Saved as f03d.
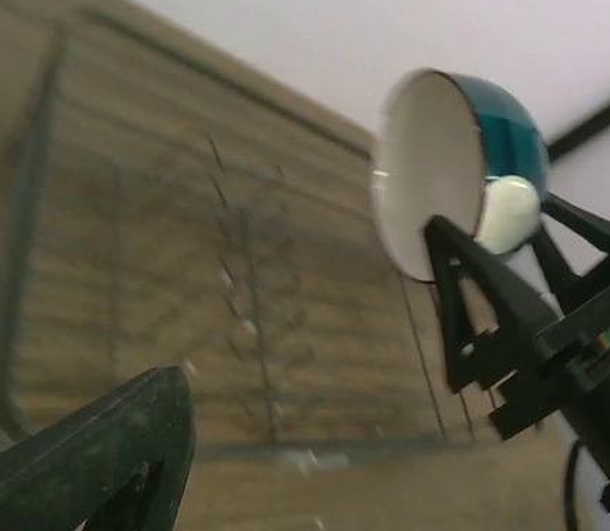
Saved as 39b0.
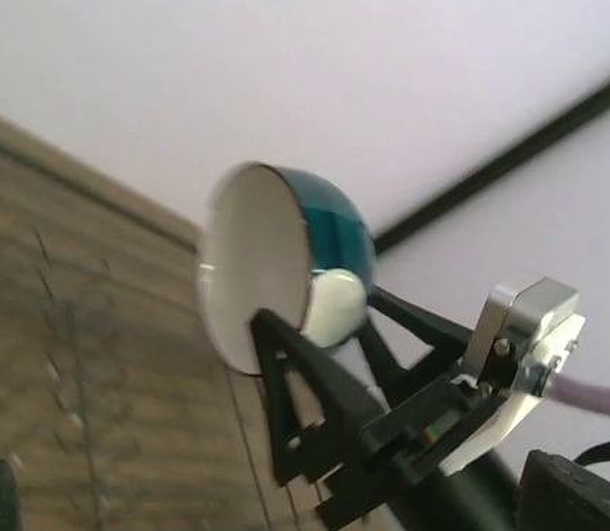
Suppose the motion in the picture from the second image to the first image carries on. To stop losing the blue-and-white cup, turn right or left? Right.
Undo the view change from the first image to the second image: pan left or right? Left.
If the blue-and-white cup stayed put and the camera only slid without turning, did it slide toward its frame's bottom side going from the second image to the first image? Yes.
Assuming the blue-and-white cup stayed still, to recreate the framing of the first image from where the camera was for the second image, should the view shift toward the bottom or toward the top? Toward the bottom.
